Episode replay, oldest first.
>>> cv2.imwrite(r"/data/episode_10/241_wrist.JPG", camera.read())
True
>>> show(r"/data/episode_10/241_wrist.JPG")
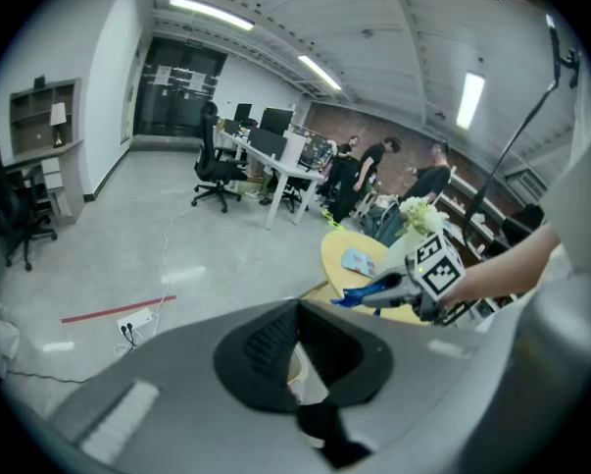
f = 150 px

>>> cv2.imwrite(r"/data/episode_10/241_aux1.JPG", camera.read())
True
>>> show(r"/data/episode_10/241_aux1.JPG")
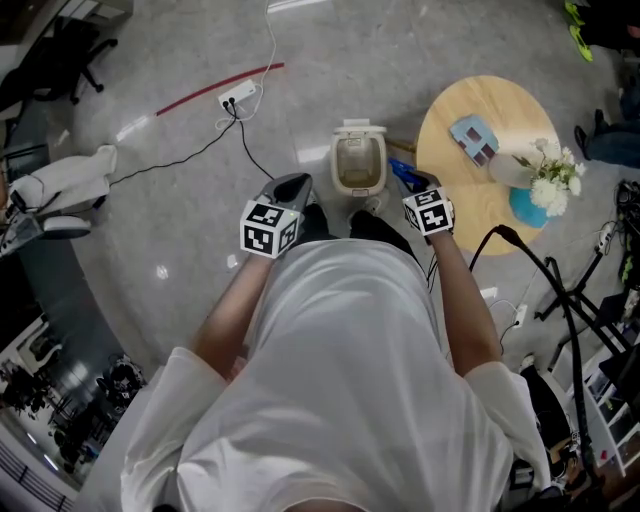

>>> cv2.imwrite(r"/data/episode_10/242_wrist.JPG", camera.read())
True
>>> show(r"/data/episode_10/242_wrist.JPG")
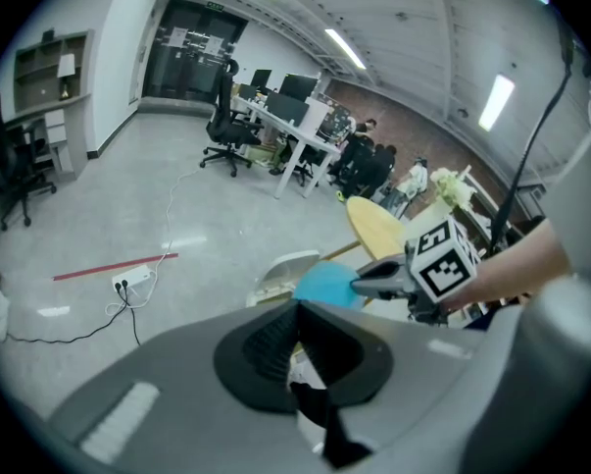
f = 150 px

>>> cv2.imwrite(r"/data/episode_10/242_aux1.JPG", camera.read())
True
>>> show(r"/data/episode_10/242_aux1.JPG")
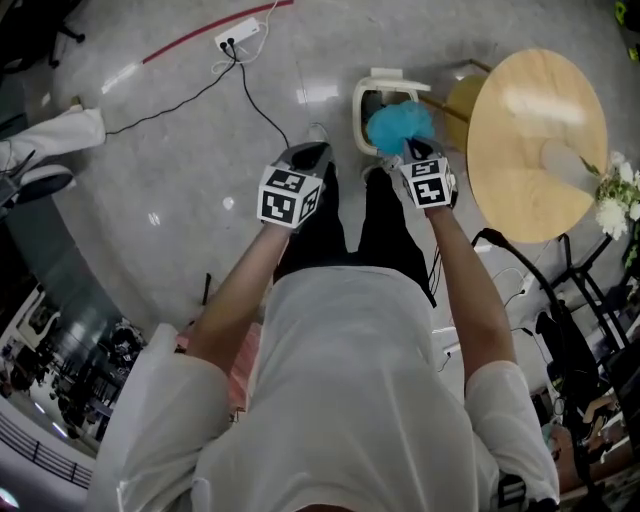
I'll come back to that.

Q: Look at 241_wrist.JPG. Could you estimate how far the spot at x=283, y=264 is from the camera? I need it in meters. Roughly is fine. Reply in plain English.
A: Around 1.4 m.
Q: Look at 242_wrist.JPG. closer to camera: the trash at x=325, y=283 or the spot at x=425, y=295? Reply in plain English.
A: the spot at x=425, y=295
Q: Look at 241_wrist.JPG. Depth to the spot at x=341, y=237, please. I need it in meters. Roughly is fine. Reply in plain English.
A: It's roughly 0.7 m from the lens.
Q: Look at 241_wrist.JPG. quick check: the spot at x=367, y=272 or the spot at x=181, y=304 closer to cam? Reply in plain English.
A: The spot at x=367, y=272, it seems.
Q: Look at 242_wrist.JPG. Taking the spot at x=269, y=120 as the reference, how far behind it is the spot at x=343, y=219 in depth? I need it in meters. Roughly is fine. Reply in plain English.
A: 0.7 m.
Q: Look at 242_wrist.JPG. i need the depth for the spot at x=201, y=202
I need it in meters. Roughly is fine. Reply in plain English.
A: About 1.1 m.
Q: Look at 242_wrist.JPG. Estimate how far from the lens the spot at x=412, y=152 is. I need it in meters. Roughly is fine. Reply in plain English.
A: It's about 2.5 m away.
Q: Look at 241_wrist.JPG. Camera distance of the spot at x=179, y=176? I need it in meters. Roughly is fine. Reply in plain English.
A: Approximately 1.8 m.
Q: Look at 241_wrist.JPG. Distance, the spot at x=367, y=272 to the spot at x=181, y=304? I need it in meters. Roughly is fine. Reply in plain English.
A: Just about 1.1 m.
